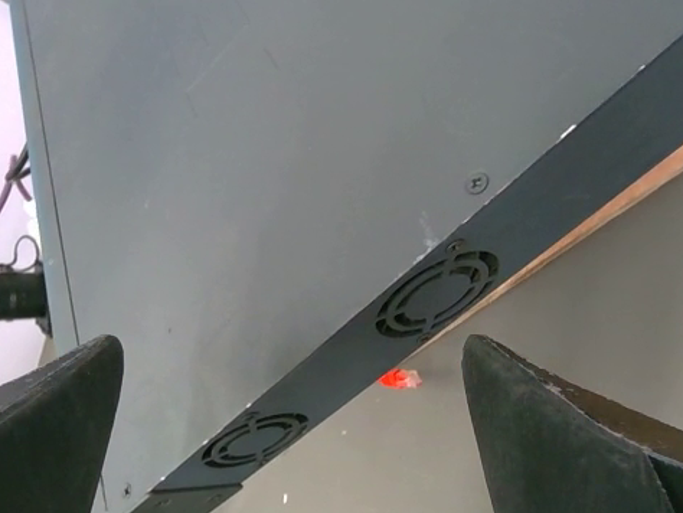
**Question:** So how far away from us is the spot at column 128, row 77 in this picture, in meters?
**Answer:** around 0.258m

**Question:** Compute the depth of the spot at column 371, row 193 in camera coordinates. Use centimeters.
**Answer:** around 15.0cm

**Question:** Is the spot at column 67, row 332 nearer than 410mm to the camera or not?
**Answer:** yes

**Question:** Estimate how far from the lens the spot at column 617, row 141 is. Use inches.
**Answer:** around 5.1in

